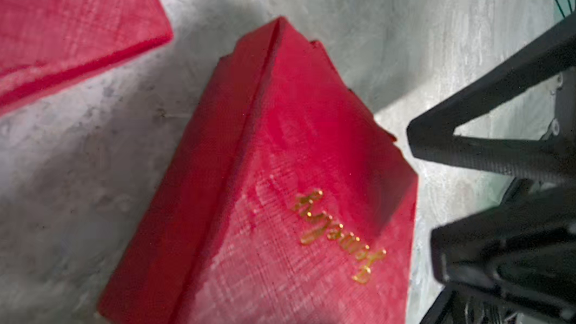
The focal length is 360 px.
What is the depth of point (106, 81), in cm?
10.0
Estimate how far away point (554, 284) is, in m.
0.102
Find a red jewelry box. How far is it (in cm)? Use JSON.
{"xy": [259, 279], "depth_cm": 8.7}
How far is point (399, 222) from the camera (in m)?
0.132
